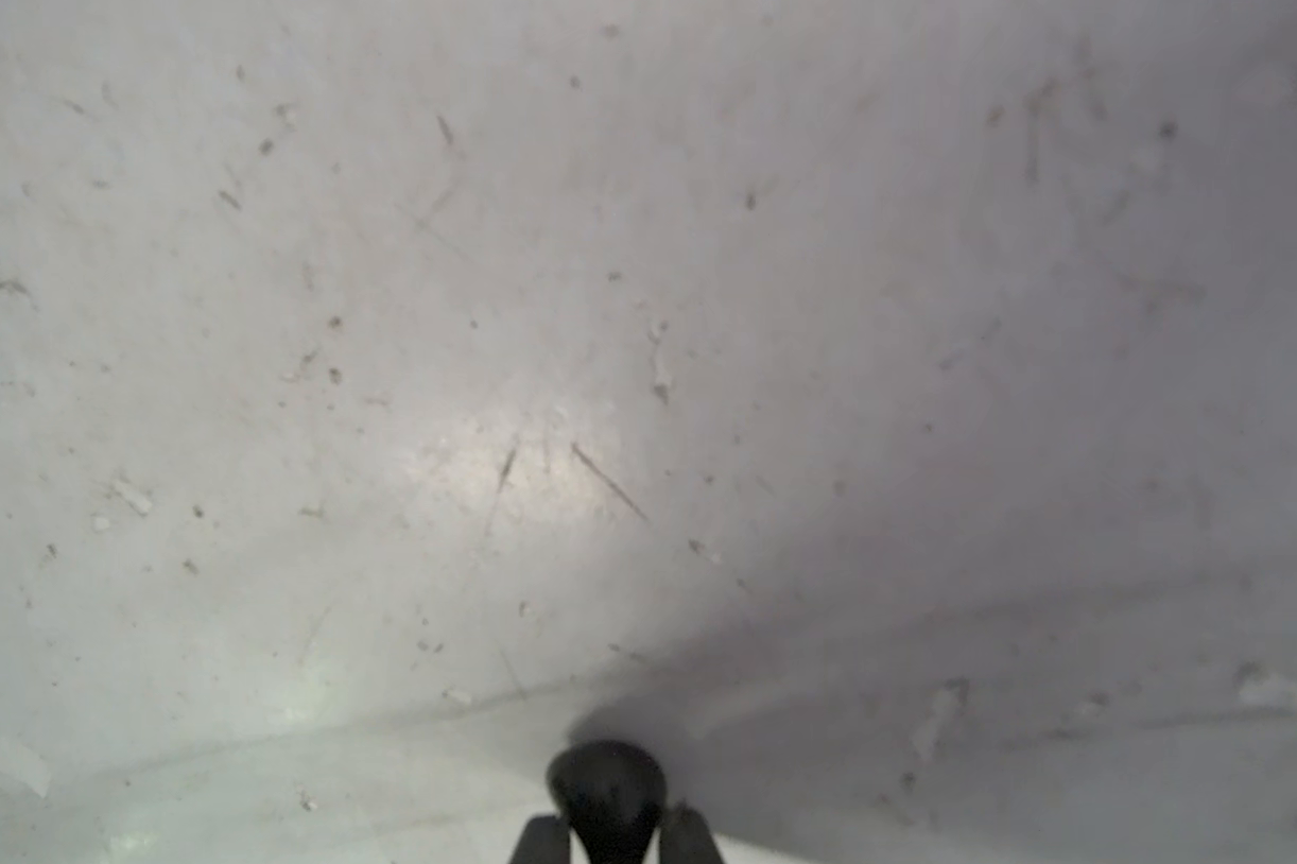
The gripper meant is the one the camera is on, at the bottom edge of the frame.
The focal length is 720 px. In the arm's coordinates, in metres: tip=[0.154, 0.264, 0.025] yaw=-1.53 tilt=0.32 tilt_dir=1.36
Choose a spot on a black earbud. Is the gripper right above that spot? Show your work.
Black earbud: pixel (605, 792)
Spot straight below the gripper: (608, 820)
Error right in the picture ≈ -0.001 m
Error up in the picture ≈ 0.002 m
Picture right, in the arm's axes = (cos(yaw), sin(yaw)) = (cos(-1.53), sin(-1.53)) = (0.041, -0.999)
Picture up, in the arm's axes = (-sin(yaw), cos(yaw)) = (0.999, 0.041)
Move = error right * picture right + error up * picture up = -0.001 * (0.041, -0.999) + 0.002 * (0.999, 0.041) = (0.002, 0.001) m
New position = tip + move = (0.154, 0.264) + (0.002, 0.001) = (0.156, 0.265) m
Length of the move = sqrt(0.002^2 + 0.001^2) = 0.002 m
Lined up (within 0.02 m)? 0.002 < 0.02, so yes
